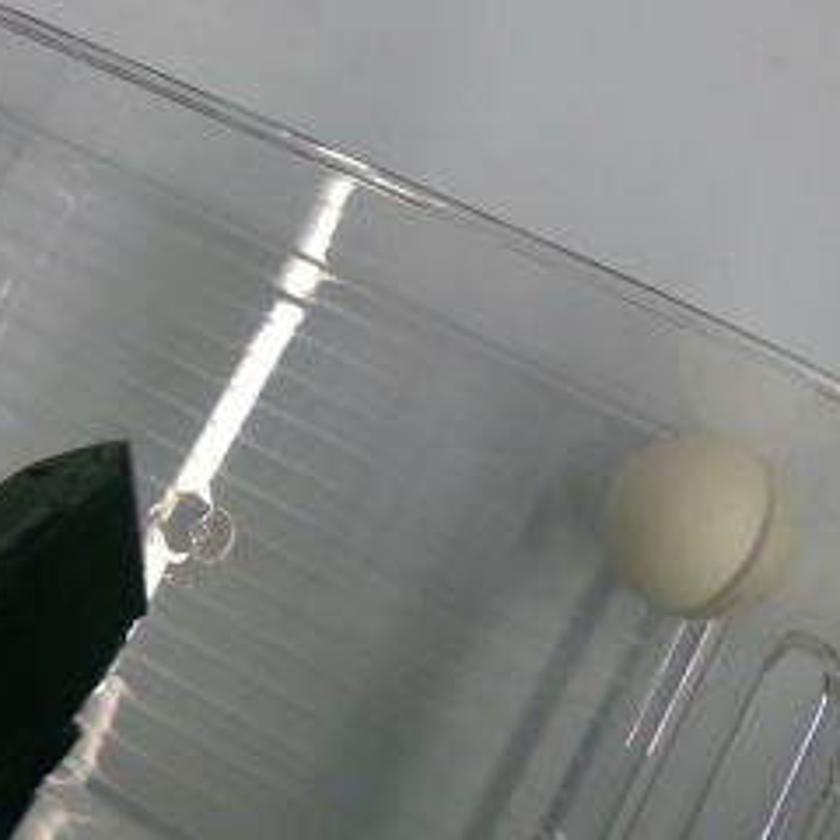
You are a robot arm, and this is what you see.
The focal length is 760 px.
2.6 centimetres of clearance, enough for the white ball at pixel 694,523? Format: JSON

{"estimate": false}

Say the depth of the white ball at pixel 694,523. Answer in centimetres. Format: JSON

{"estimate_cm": 15.2}

